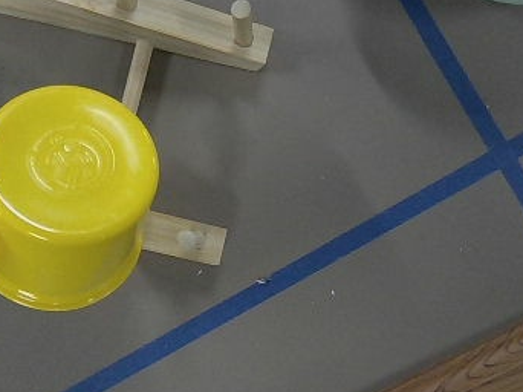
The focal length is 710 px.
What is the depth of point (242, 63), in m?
0.352
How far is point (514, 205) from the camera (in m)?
0.352
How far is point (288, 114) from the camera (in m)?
0.361
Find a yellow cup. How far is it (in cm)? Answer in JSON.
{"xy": [49, 233], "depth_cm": 24.6}
